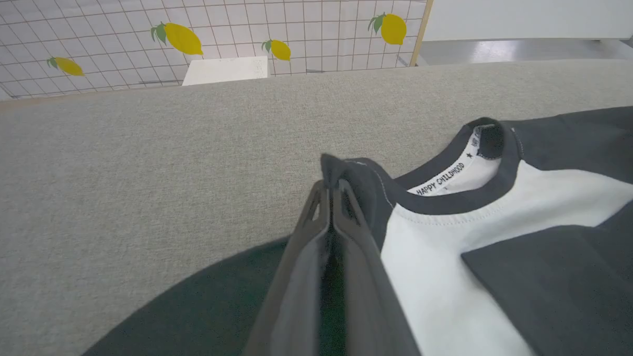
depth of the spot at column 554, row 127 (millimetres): 225
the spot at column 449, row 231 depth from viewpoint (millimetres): 161
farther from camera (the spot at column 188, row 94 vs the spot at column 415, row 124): spot at column 188, row 94
